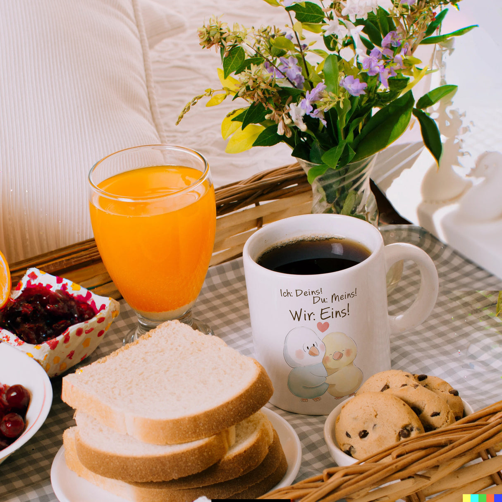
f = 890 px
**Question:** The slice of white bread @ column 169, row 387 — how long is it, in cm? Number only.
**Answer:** 11.3

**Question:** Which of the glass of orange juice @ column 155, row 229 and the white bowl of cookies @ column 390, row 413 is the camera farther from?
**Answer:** glass of orange juice

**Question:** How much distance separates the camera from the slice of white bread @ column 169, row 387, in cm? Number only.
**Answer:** 48.0

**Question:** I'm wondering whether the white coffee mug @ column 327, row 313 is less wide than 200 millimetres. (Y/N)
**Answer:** Y

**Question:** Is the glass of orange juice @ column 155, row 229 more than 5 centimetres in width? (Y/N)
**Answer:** Y

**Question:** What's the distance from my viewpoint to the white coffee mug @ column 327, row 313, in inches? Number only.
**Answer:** 19.5

